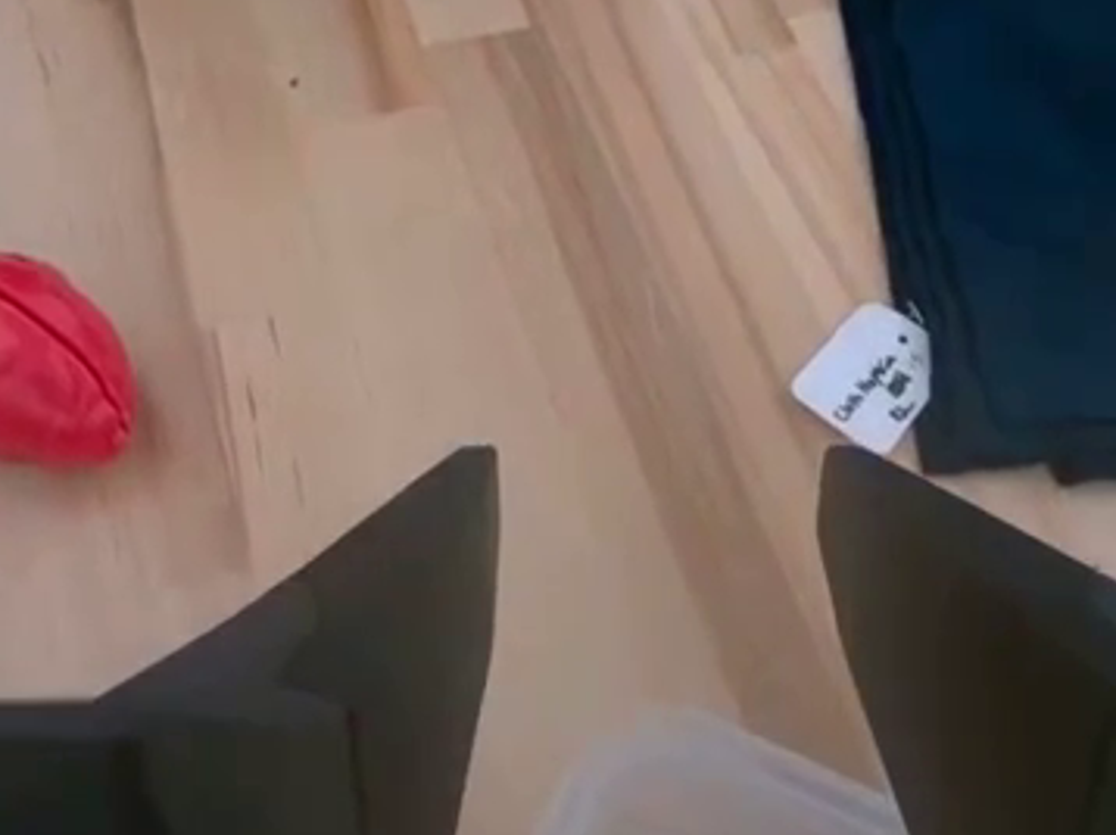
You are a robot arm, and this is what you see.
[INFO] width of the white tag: 3.6 centimeters.
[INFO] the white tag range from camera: 31.4 centimeters.
